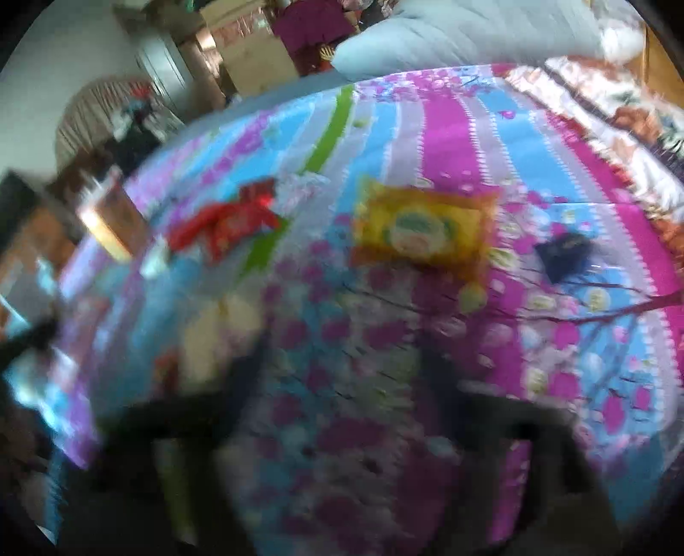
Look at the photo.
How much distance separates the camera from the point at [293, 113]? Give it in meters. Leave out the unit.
0.574

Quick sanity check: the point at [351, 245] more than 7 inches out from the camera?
yes

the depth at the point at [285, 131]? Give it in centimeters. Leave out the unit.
50.8

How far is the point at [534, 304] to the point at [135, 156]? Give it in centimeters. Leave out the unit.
219.9

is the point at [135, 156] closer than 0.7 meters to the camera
no

